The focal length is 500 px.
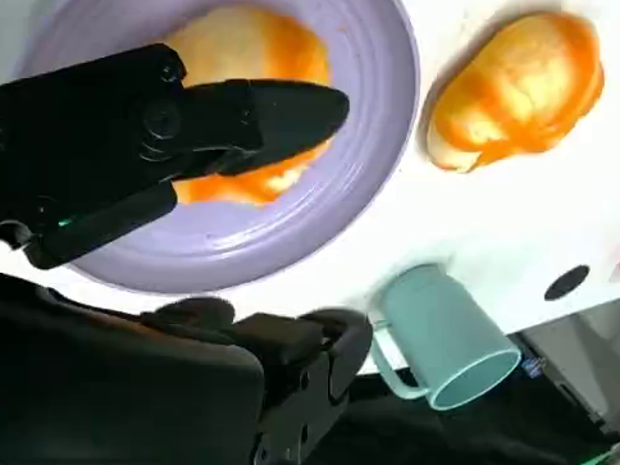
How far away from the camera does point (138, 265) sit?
269 millimetres

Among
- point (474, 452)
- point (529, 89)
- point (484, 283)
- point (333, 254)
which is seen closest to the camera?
point (529, 89)

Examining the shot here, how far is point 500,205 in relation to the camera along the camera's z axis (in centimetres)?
40.3

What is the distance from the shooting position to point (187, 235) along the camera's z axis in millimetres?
280

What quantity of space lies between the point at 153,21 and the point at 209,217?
11.3cm

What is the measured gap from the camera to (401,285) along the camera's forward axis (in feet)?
1.353

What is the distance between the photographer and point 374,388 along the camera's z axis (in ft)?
2.900

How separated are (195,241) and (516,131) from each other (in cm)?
19.0

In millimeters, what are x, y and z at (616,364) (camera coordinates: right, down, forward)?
(982, 426, 1659)

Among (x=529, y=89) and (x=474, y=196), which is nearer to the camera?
(x=529, y=89)

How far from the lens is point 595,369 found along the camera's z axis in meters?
1.706

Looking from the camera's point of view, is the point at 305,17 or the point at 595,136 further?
the point at 595,136

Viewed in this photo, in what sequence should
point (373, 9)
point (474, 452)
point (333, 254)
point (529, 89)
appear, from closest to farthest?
point (373, 9), point (529, 89), point (333, 254), point (474, 452)

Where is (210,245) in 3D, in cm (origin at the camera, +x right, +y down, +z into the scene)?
(-5.8, 0.8, 29.0)

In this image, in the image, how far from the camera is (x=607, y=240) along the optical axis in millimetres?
531

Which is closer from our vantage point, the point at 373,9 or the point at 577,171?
the point at 373,9

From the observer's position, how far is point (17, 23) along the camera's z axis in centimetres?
18.3

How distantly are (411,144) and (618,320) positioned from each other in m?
1.662

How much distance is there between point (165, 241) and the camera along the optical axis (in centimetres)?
27.4

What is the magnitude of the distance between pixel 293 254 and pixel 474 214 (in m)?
0.166

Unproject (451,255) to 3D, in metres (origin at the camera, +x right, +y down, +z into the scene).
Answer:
(0.117, 0.020, 0.426)

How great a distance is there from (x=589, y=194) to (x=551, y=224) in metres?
0.039

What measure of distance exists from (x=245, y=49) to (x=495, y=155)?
0.188 meters
